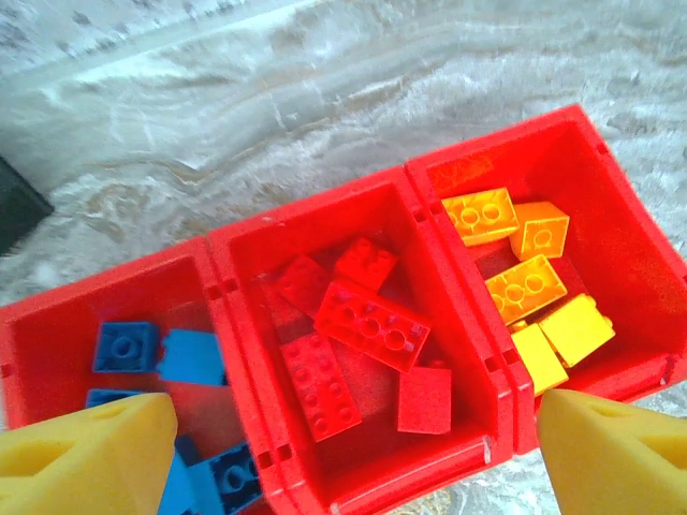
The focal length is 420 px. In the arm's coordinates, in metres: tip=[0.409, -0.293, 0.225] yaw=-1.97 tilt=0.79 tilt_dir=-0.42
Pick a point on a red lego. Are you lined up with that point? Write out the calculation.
Red lego: at (323, 392)
Spot straight below the gripper: (349, 413)
Gap right in the picture ≈ -0.016 m
Gap up in the picture ≈ 0.013 m
Picture right, in the arm's axes = (cos(yaw), sin(yaw)) = (cos(-1.97), sin(-1.97)) = (-0.389, -0.921)
Picture up, in the arm's axes = (-sin(yaw), cos(yaw)) = (0.921, -0.389)
Move = gap right × picture right + gap up × picture up = -0.016 × (-0.389, -0.921) + 0.013 × (0.921, -0.389) = (0.018, 0.010) m
New position = tip + move = (0.409, -0.293) + (0.018, 0.010) = (0.427, -0.283) m
Distance to move = √(0.018² + 0.010²) = 0.021 m
Lined up (within 0.02 m)? 0.021 ≥ 0.02, so no
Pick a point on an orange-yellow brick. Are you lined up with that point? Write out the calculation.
Orange-yellow brick: at (542, 231)
Spot straight below the gripper: (349, 413)
Gap right in the picture ≈ 0.134 m
Gap up in the picture ≈ 0.119 m
Picture right, in the arm's axes = (cos(yaw), sin(yaw)) = (cos(-1.97), sin(-1.97)) = (-0.389, -0.921)
Picture up, in the arm's axes = (-sin(yaw), cos(yaw)) = (0.921, -0.389)
Move = gap right × picture right + gap up × picture up = 0.134 × (-0.389, -0.921) + 0.119 × (0.921, -0.389) = (0.057, -0.170) m
New position = tip + move = (0.409, -0.293) + (0.057, -0.170) = (0.466, -0.463) m
Distance to move = √(0.057² + (-0.170)²) = 0.179 m
Lined up (within 0.02 m)? 0.179 ≥ 0.02, so no
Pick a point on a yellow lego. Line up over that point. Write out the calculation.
Yellow lego: at (483, 217)
Spot straight below the gripper: (349, 413)
Gap right in the picture ≈ 0.094 m
Gap up in the picture ≈ 0.129 m
Picture right, in the arm's axes = (cos(yaw), sin(yaw)) = (cos(-1.97), sin(-1.97)) = (-0.389, -0.921)
Picture up, in the arm's axes = (-sin(yaw), cos(yaw)) = (0.921, -0.389)
Move = gap right × picture right + gap up × picture up = 0.094 × (-0.389, -0.921) + 0.129 × (0.921, -0.389) = (0.082, -0.137) m
New position = tip + move = (0.409, -0.293) + (0.082, -0.137) = (0.491, -0.430) m
Distance to move = √(0.082² + (-0.137)²) = 0.160 m
Lined up before the move (within 0.02 m)? 0.160 ≥ 0.02, so no
